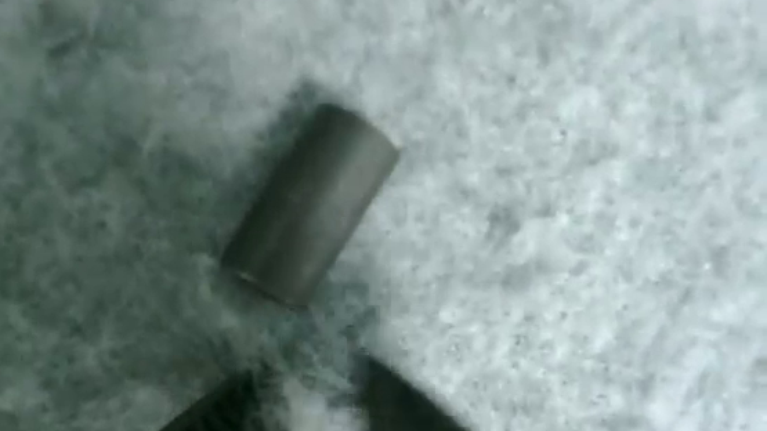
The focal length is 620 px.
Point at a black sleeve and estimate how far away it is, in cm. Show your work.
Position in the image: (311, 202)
Endpoints: (255, 291), (364, 119)
Apparent size = sqrt((364 - 255)^2 + (291 - 119)^2) = 204 px
Actual size ≈ 3.5 cm
Distance from the camera = focal length * actual size / apparent size = 620 * 3.5 / 204 = 10.6 cm
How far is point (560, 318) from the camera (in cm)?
12.9
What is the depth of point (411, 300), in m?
0.123
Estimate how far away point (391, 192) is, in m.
0.122
